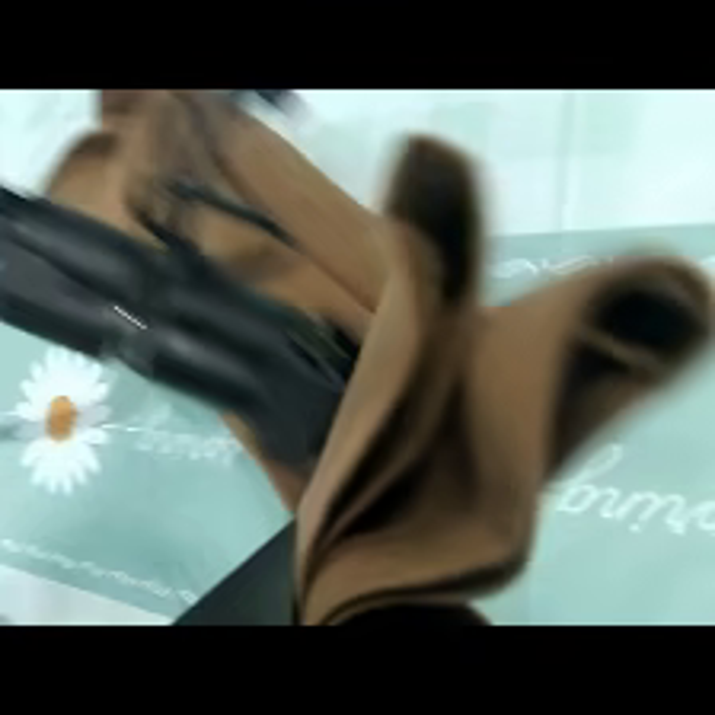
farther of point x=553, y=556 and point x=27, y=122: point x=27, y=122
nearer of point x=205, y=563 and point x=681, y=429: point x=681, y=429
camera proximity point x=521, y=154 vs point x=62, y=429: point x=521, y=154
point x=668, y=410 distance from lens: 0.365 meters
point x=27, y=122 to point x=553, y=556 straight line: 0.580 meters
